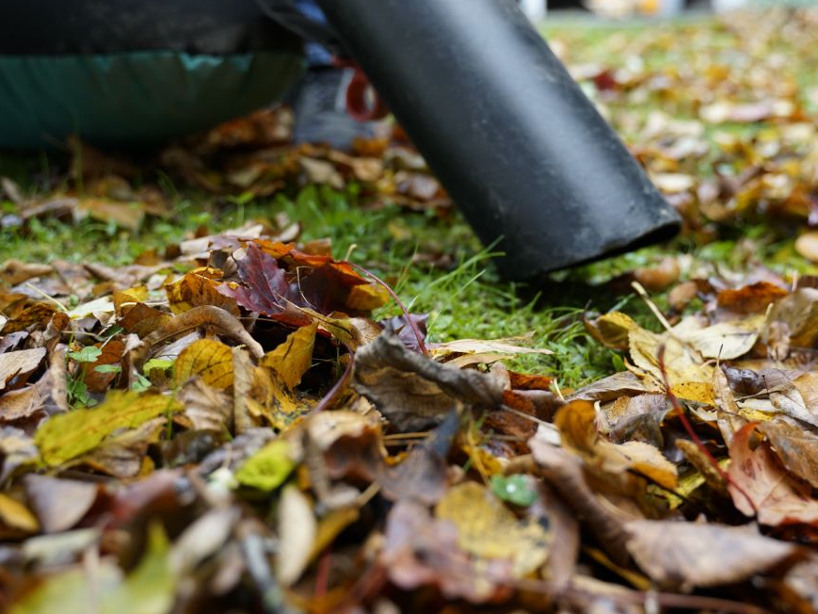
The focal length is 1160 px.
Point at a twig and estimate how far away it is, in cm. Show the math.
Position in the image: (645, 596)
Edges: (505, 582), (769, 612)
Size in pixels = sqrt((769 - 505)^2 + (612 - 582)^2) = 266 px
Actual size ≈ 9.5 cm
Depth = focal length * actual size / size in pixels = 1160 * 9.5 / 266 = 41.4 cm
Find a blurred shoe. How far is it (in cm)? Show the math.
Position in the image: (327, 109)
Edges: (308, 71), (344, 148)
Size in pixels = sqrt((344 - 308)^2 + (148 - 71)^2) = 85 px
Actual size ≈ 8.4 cm
Depth = focal length * actual size / size in pixels = 1160 * 8.4 / 85 = 114.6 cm
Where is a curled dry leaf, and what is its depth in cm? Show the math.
Position in the image: (702, 552)
Edges: (628, 545), (793, 552)
Size in pixels = sqrt((793 - 628)^2 + (552 - 545)^2) = 165 px
Actual size ≈ 6.1 cm
Depth = focal length * actual size / size in pixels = 1160 * 6.1 / 165 = 42.9 cm
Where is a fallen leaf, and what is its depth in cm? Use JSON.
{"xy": [793, 496], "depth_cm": 49.4}
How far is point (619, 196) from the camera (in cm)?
71.8
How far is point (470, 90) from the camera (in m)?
0.729
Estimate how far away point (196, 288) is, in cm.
58.4
